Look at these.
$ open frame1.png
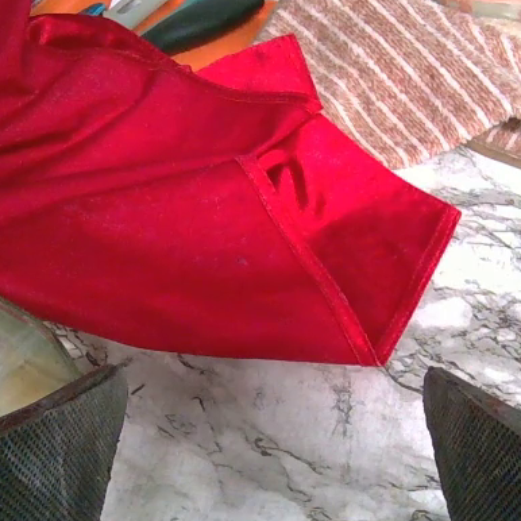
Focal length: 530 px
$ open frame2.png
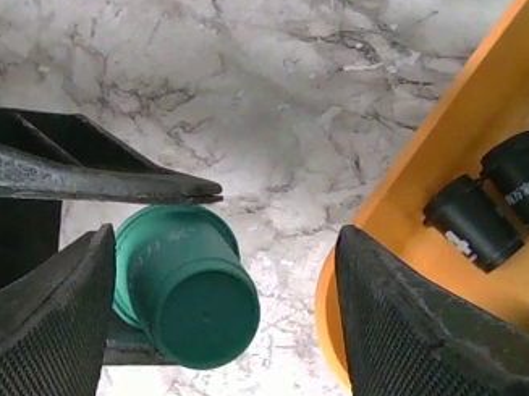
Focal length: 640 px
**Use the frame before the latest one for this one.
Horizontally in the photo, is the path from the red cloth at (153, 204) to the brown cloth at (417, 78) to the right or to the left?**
Right

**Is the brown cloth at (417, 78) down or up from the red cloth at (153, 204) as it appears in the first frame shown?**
Up

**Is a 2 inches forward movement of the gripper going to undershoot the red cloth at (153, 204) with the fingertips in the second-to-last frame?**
Yes

